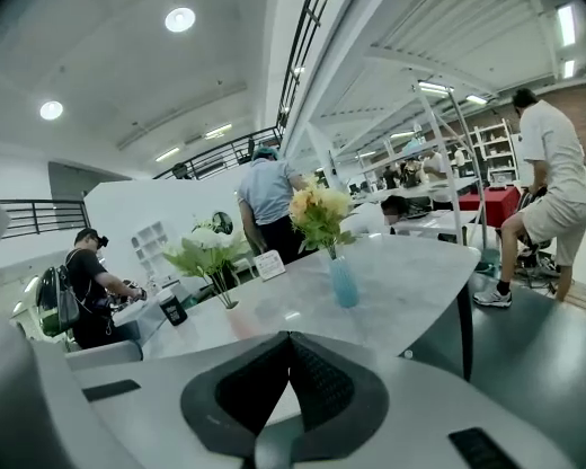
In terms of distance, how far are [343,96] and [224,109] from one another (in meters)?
3.956

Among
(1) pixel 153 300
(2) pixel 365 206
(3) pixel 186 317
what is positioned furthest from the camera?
(2) pixel 365 206

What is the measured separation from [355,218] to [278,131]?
14.880 feet

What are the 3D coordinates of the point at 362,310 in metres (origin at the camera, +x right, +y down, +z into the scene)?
(0.154, 0.166, 0.339)

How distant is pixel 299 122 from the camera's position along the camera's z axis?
3.122 m

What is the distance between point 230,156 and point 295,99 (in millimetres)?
2914

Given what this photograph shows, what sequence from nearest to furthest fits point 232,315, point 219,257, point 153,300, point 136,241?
1. point 232,315
2. point 219,257
3. point 153,300
4. point 136,241

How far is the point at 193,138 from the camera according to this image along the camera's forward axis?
462.4 centimetres

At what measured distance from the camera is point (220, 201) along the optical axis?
363.1cm

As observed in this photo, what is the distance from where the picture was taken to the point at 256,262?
2.476 feet

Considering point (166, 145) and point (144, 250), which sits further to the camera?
point (166, 145)

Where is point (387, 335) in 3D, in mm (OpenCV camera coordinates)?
(168, 175, 248)

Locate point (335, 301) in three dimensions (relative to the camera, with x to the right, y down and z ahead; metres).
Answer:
(0.110, 0.172, 0.411)

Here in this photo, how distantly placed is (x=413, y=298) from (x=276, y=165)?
1092mm

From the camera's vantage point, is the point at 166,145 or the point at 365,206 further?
the point at 166,145

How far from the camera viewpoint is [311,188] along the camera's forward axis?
1.202 ft

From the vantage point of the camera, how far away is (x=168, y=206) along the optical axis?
3.164m

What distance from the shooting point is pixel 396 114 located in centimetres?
142.6

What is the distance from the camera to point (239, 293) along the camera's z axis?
2.293ft

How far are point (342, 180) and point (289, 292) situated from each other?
274.3 cm

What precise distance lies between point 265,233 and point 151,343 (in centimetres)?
90.4

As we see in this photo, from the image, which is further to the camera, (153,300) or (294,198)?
(153,300)

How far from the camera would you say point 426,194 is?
4.516 ft
